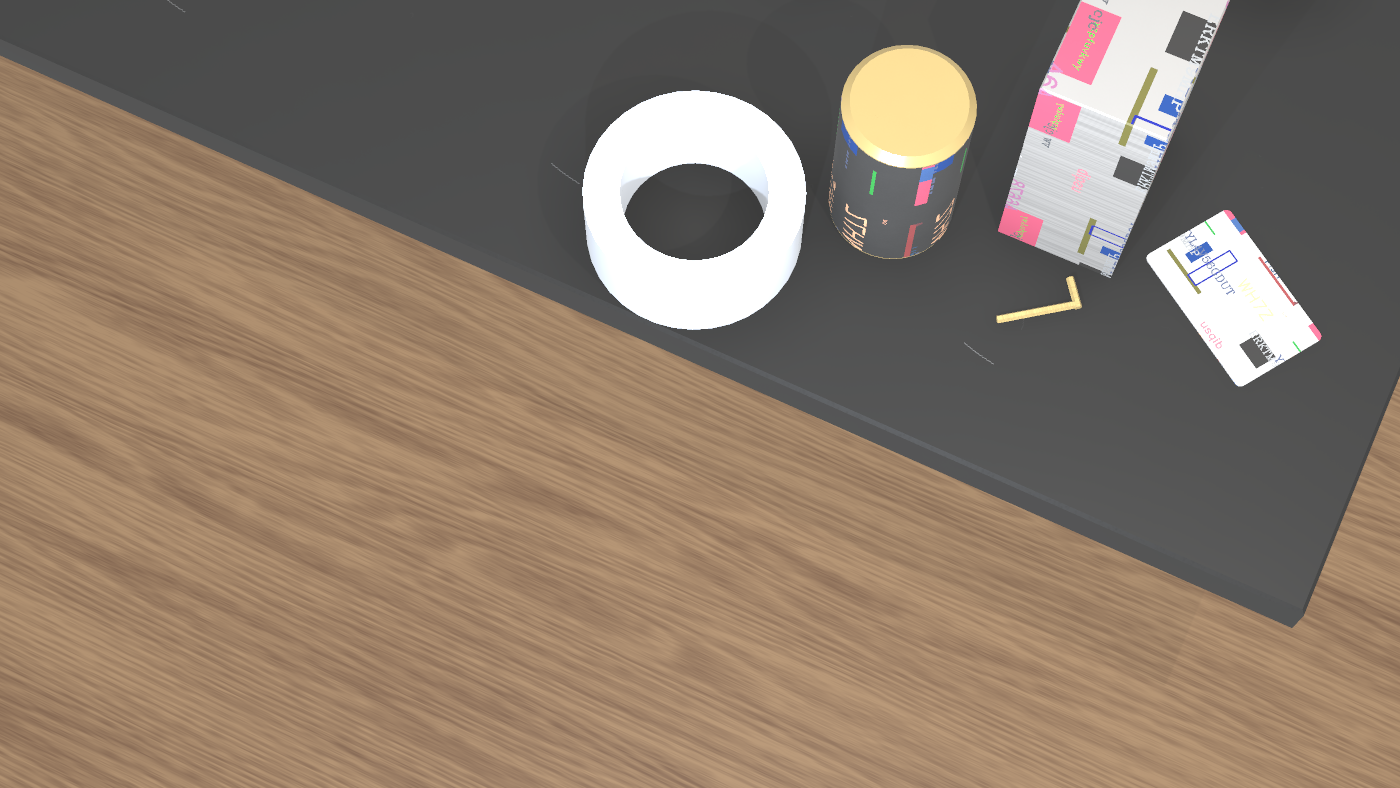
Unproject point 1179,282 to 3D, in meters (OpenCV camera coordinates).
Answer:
(0.251, -0.058, 1.299)

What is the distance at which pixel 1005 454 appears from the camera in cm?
126.8

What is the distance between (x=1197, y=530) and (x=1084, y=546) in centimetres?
75.2

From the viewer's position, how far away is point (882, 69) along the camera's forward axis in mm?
1205

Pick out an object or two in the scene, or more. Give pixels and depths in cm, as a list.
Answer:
- box [1106,124]: 115.4 cm
- can [900,150]: 119.1 cm

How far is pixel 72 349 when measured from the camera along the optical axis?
205.6cm

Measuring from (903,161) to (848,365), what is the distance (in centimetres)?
13.6

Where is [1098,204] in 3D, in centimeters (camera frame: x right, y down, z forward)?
(19.8, -9.4, 123.0)

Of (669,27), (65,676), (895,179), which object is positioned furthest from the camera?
(65,676)

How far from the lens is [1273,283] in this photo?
129.9 centimetres

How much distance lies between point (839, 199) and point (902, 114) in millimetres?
87

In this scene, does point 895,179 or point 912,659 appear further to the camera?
point 912,659

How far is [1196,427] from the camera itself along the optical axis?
1.27 metres

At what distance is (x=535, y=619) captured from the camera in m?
1.98

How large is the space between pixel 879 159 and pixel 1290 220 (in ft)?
0.84

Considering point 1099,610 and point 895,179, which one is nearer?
point 895,179

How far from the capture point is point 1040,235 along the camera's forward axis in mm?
1291

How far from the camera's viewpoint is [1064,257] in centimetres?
130.2
